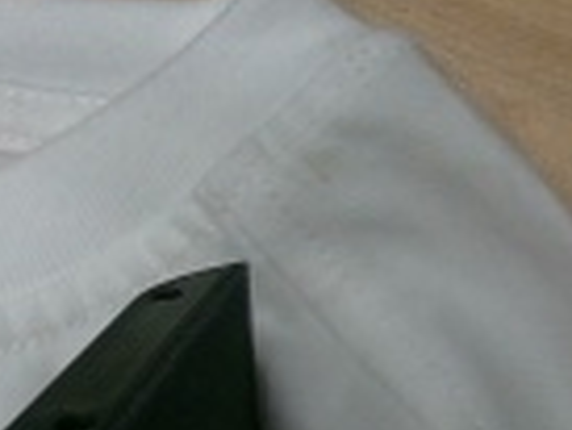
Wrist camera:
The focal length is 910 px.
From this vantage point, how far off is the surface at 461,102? 11.7 centimetres
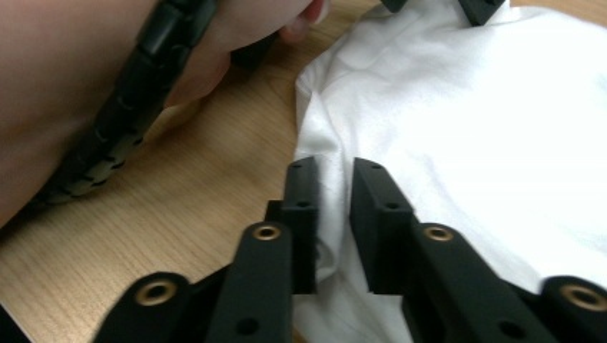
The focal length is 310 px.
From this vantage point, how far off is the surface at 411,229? 6.8 centimetres
